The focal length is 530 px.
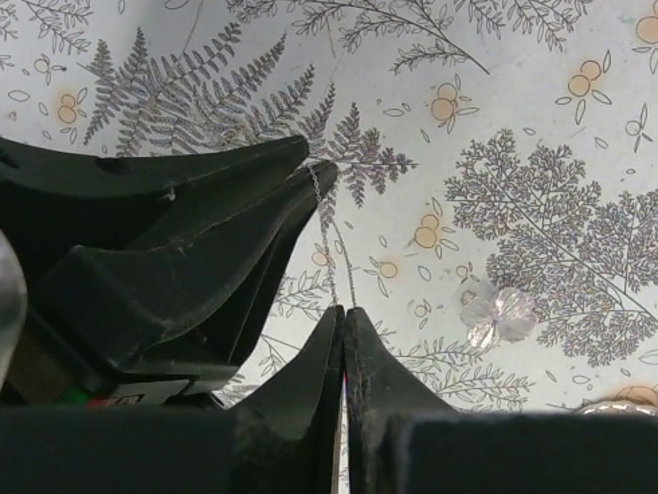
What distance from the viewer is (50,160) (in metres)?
0.12

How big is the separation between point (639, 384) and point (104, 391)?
26.1cm

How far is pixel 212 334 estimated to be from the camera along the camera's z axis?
0.16 metres

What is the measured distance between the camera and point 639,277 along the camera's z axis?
0.24 meters

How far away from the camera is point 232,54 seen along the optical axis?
0.24 metres

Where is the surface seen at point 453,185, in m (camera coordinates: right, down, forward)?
(0.058, -0.029, 0.244)

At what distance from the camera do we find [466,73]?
0.23m

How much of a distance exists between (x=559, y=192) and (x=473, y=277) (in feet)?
0.18

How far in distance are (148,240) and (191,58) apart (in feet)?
0.44

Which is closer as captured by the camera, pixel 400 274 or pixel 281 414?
pixel 281 414

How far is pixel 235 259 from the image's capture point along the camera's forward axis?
5.31 inches

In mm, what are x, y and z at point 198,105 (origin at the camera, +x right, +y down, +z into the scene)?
(-61, -66, 247)

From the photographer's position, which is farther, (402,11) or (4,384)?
(402,11)

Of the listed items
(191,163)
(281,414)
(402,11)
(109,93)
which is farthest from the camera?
(109,93)

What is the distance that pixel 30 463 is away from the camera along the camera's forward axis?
0.108 feet

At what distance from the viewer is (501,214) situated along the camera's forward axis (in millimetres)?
245

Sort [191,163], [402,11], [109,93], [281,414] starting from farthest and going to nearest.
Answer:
[109,93] → [402,11] → [191,163] → [281,414]

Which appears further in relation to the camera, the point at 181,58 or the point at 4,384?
the point at 181,58

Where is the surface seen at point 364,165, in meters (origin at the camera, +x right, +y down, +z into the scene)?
(0.017, -0.038, 0.246)

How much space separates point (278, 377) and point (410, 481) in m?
0.06

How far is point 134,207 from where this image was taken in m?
0.13

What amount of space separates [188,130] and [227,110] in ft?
0.07

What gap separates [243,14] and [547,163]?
0.502ft
